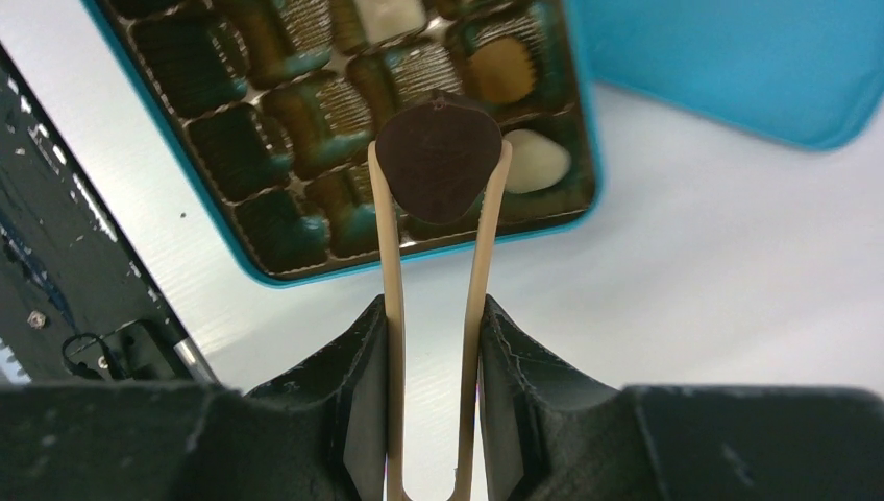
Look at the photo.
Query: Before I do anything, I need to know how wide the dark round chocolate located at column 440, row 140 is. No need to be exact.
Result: Roughly 3 centimeters
